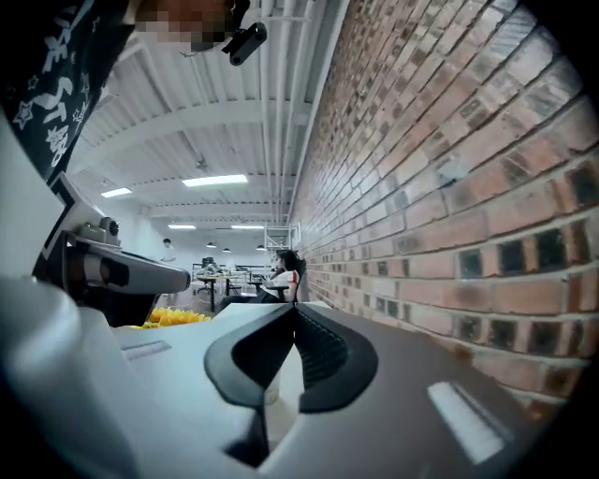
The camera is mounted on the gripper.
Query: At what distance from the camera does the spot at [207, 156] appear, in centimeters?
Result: 216.3
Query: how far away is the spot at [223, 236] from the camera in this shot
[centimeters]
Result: 462.7
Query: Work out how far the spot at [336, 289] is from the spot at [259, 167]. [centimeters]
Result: 273.6
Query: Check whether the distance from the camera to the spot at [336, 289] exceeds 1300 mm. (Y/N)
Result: N
